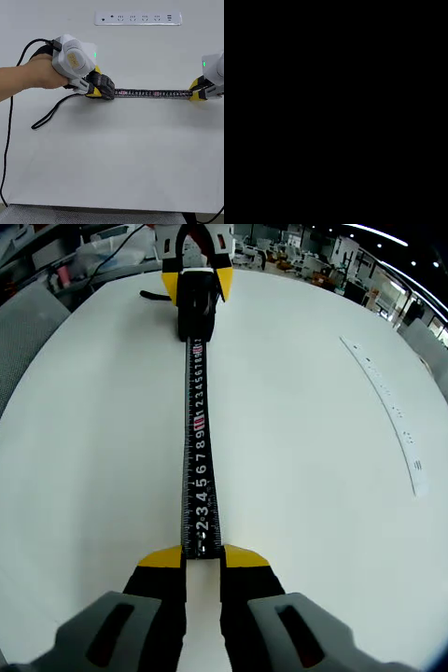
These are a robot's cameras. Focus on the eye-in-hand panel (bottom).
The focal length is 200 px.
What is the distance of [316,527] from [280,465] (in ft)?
0.202

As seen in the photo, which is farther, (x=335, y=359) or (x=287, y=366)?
(x=335, y=359)

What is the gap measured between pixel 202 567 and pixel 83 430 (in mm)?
162

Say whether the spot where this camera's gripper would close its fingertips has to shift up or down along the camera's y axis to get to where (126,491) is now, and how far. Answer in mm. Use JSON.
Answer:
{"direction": "up", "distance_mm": 32}

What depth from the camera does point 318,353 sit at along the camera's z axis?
0.809 ft

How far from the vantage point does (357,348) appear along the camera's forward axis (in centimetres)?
28.6

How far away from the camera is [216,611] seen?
0.105m

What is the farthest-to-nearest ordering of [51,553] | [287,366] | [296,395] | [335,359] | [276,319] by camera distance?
[276,319]
[335,359]
[287,366]
[296,395]
[51,553]

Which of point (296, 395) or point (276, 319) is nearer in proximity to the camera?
point (296, 395)

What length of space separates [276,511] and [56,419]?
0.776 ft

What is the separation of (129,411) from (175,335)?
0.132 metres

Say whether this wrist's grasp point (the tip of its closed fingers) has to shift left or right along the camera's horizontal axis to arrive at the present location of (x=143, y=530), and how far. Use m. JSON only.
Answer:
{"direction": "left", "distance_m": 0.051}

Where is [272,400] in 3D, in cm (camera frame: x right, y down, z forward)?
(4.9, -4.7, 19.0)

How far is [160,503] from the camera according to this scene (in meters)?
0.136

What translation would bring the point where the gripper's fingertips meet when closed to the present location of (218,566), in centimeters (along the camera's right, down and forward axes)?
(0.5, 1.7, -0.3)

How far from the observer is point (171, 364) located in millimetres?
200

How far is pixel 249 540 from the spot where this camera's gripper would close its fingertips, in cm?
2.8

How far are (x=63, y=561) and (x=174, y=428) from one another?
0.155 metres

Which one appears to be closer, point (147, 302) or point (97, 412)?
point (97, 412)

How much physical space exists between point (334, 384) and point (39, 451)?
1.158ft

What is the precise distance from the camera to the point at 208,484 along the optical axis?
13.1 cm

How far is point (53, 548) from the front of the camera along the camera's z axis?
0.104m

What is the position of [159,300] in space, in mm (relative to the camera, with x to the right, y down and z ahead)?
(-115, -283, 286)

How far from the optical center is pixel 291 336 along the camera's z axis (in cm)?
25.6

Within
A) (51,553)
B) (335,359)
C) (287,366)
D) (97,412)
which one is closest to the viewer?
(51,553)

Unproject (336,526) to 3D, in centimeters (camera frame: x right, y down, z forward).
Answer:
(9.9, 6.6, 14.2)

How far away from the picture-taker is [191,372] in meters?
0.184
